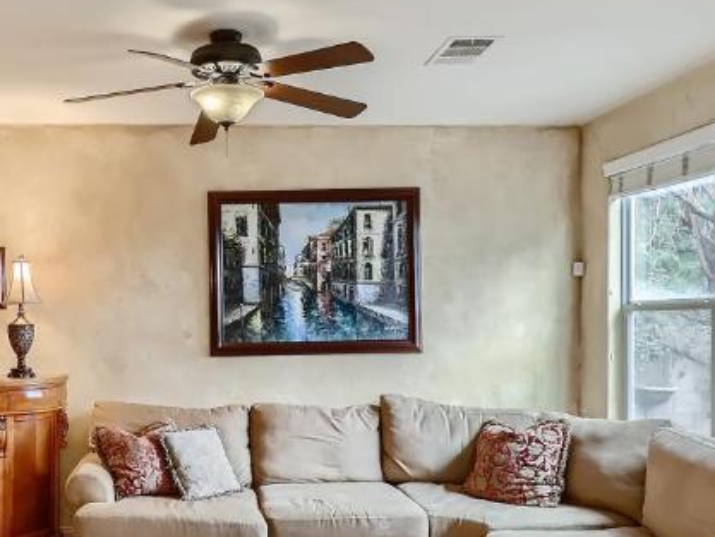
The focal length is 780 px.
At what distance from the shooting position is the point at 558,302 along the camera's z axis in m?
5.50

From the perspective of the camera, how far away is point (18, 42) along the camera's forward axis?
3241 millimetres

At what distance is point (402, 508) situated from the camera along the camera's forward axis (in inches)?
156

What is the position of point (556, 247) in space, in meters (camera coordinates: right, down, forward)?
(1.21, -0.11, 5.51)

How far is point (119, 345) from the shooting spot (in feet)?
15.7

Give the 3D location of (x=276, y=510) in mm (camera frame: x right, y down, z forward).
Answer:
(-415, 1208, 3850)

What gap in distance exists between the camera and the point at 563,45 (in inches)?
154

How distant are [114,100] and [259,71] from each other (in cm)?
147

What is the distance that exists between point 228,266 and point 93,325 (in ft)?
3.10

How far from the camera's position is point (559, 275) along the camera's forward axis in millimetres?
5501

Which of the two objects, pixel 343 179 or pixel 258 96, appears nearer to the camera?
pixel 258 96

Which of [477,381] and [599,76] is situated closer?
[599,76]

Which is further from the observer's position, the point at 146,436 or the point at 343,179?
the point at 343,179

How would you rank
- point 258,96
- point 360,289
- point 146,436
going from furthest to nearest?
point 360,289, point 146,436, point 258,96

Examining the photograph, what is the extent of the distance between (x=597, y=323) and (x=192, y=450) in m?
2.68

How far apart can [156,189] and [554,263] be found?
261 centimetres

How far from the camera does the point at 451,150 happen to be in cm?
536

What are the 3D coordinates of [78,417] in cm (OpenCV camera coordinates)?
(-177, 95, 468)

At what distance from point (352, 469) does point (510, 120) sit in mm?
2403

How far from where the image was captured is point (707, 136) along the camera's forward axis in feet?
14.0

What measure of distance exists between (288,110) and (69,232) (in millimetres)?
1559

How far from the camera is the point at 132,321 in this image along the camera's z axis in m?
4.81

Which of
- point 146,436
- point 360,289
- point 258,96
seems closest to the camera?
point 258,96
